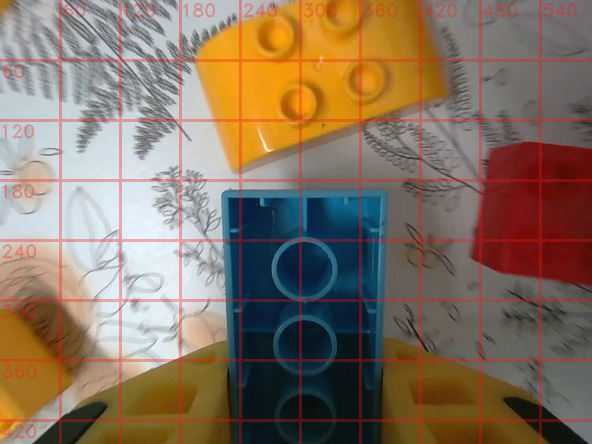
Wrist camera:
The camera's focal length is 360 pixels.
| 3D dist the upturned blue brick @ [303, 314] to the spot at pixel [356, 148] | 5.3 centimetres |
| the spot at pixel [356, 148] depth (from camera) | 10.3 centimetres |
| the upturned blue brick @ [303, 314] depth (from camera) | 7.2 centimetres |
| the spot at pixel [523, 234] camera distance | 8.4 centimetres |
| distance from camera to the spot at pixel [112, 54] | 10.6 centimetres |
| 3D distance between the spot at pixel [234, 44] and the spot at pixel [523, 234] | 8.1 centimetres |
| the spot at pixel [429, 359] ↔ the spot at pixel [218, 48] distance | 8.6 centimetres |
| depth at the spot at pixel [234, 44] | 8.5 centimetres |
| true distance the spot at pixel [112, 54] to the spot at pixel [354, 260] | 9.3 centimetres |
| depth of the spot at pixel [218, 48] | 8.7 centimetres |
